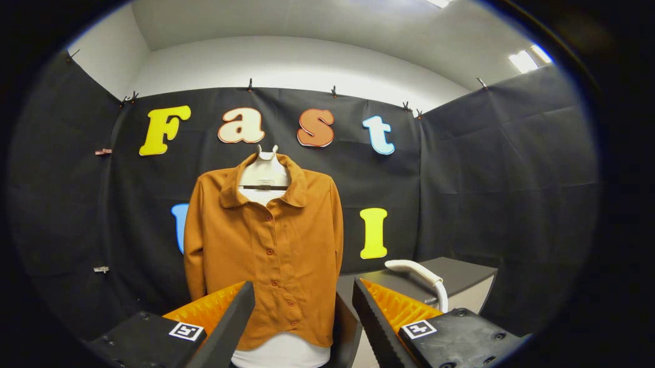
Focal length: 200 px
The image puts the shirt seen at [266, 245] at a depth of 45.9 cm.
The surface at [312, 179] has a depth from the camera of 57.0 cm.
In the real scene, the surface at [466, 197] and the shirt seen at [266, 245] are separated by 106.9 cm, point to point.
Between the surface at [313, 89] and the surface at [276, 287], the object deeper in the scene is the surface at [313, 89].
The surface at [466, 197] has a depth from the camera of 96.3 cm.
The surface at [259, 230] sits 46.6 cm from the camera.
